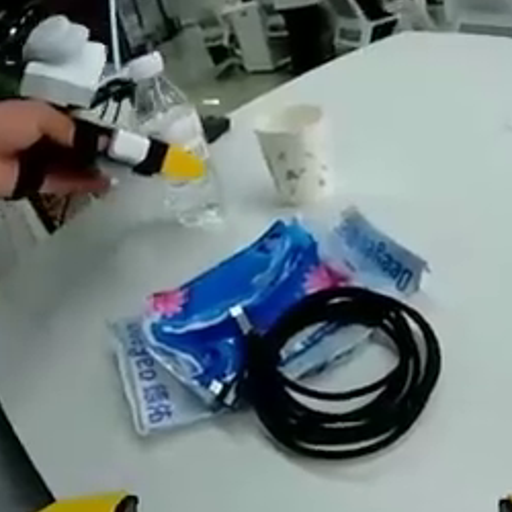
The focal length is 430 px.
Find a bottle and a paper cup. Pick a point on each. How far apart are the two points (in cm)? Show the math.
Bottle: at (164, 111), depth ≈ 34.5 cm
Paper cup: at (291, 136), depth ≈ 34.6 cm
Offset across the image ≈ 11.7 cm
Depth offset = 34.6 - 34.5 = 0.1 cm
Total distance = √(offset across the image² + depth offset²) = √(11.7² + 0.1²) = 11.7 cm
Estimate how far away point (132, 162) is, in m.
0.32
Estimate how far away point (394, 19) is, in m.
2.39
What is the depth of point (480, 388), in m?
0.23
